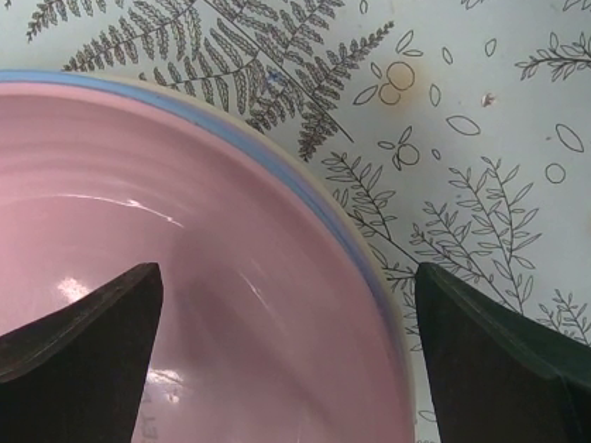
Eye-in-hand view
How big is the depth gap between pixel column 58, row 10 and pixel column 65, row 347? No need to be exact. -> 9 centimeters
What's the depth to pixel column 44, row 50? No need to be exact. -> 18 centimeters
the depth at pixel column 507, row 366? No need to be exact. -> 9 centimeters
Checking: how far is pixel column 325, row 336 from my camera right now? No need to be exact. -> 15 centimeters
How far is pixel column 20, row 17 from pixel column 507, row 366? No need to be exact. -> 18 centimeters
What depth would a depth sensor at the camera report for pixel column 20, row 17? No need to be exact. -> 18 centimeters
